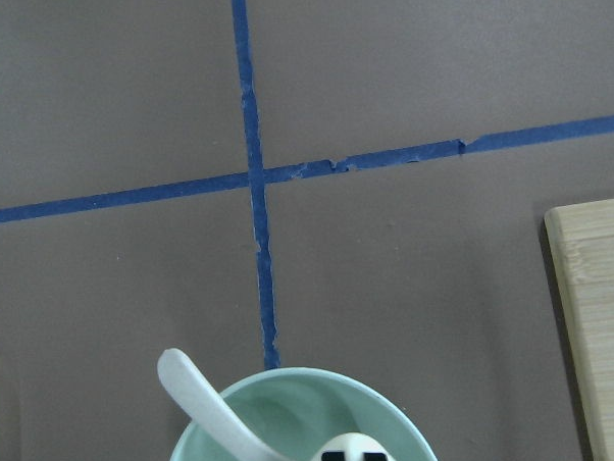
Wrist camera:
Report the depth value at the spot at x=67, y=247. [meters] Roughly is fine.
It's roughly 0.32 meters from the lens.
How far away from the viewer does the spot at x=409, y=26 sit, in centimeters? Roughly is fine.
Estimated at 30 centimeters.
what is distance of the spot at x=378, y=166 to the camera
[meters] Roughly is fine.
That's 0.29 meters.
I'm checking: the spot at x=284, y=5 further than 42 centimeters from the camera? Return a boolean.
false
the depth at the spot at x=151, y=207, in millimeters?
Depth: 315 millimeters.
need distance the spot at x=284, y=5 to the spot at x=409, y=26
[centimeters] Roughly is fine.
Around 9 centimeters.
